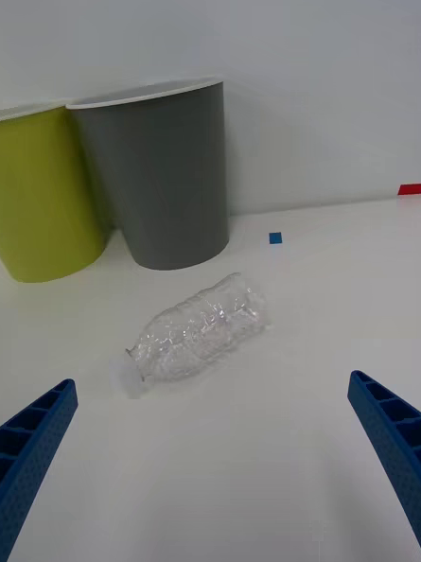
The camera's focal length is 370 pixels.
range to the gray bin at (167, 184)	46 centimeters
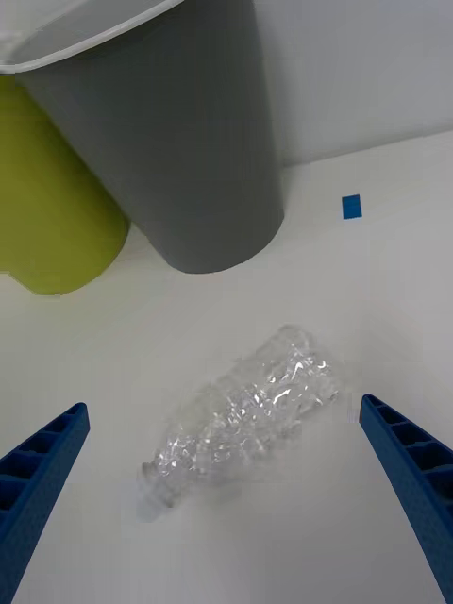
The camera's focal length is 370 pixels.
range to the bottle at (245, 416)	27 centimeters
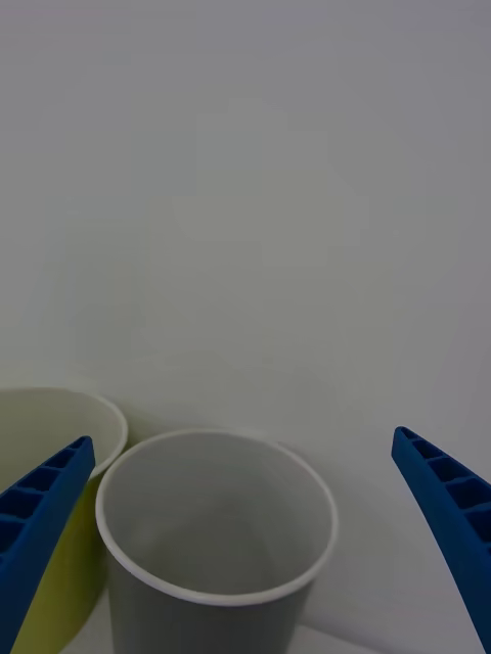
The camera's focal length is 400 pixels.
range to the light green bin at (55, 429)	49 centimeters
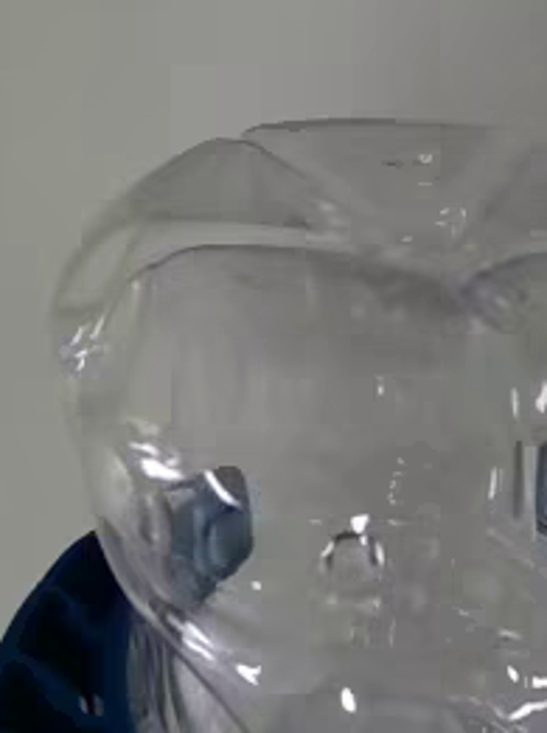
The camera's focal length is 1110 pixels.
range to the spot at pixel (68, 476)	27 centimeters
